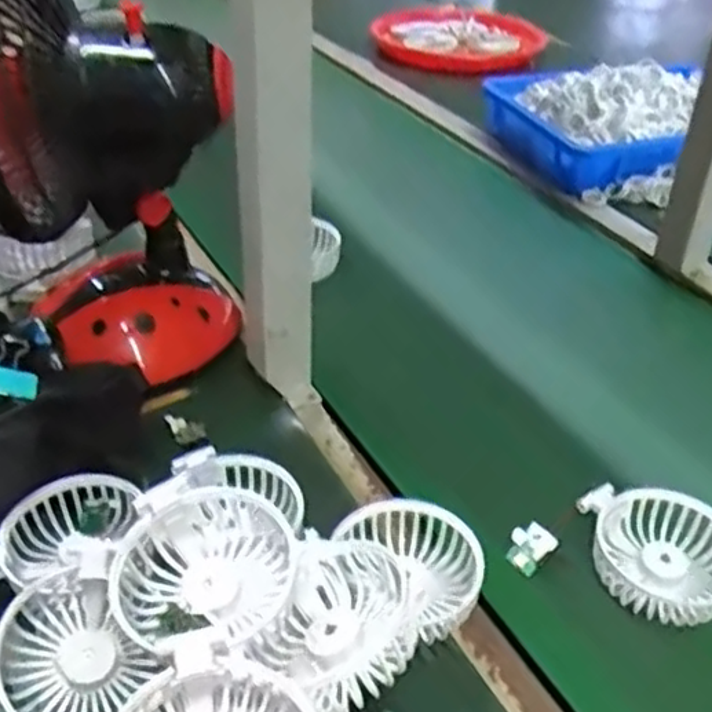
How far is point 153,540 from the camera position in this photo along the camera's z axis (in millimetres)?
423

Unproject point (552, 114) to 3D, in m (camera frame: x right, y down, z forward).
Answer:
(0.229, -0.280, 0.974)

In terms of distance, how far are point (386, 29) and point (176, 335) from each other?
2.988ft

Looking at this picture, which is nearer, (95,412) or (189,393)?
(95,412)

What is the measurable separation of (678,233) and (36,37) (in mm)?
585

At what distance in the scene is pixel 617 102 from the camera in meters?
0.964

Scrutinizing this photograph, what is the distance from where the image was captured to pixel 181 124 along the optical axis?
56.8 centimetres

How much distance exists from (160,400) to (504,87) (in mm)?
654

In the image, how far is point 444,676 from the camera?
455 mm

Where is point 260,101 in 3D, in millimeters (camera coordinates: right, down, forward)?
(-57, -153, 505)

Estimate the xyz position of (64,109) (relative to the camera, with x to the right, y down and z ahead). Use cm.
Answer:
(-19.3, -16.3, 55.5)

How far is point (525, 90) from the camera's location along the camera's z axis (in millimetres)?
1027

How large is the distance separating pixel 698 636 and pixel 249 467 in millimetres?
310

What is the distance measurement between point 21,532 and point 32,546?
0.015m

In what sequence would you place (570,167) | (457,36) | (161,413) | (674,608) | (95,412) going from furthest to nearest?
(457,36) > (570,167) > (161,413) > (95,412) > (674,608)

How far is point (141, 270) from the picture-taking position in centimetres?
68.8

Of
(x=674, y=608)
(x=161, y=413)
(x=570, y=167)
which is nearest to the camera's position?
(x=674, y=608)

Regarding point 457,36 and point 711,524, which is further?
point 457,36

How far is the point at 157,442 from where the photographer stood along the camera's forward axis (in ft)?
2.097

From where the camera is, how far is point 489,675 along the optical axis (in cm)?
46.2

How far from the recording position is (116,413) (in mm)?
576

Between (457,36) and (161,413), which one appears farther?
(457,36)

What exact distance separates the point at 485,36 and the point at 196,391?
0.969m
